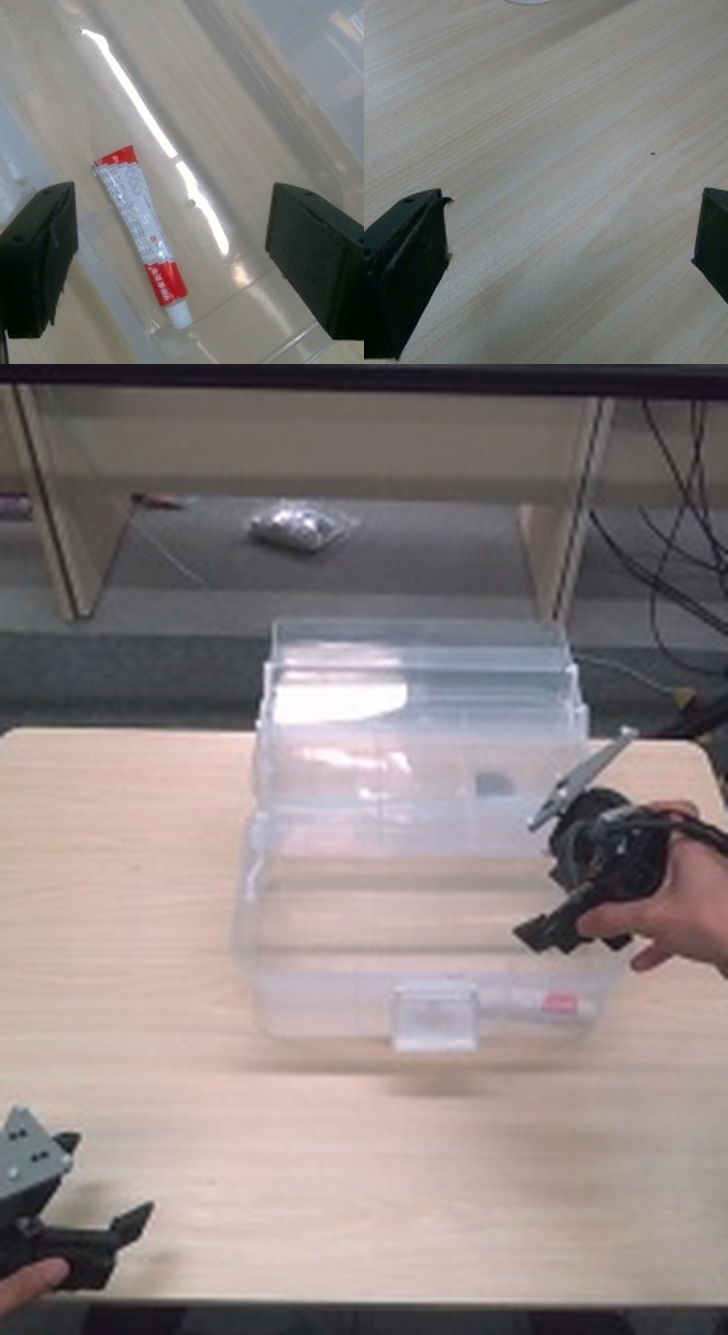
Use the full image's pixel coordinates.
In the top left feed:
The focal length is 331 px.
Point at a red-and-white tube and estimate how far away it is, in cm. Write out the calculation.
Pixel: (141, 228)
Edge pixels: (110, 153), (192, 319)
Span in pixels = sqrt((192 - 110)^2 + (319 - 153)^2) = 185 px
Actual span: about 12.9 cm
Depth = focal length * actual span / span in pixels = 331 * 12.9 / 185 = 23.1 cm
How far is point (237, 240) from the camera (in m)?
0.242
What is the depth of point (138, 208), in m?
0.226
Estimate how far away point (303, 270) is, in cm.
8.4
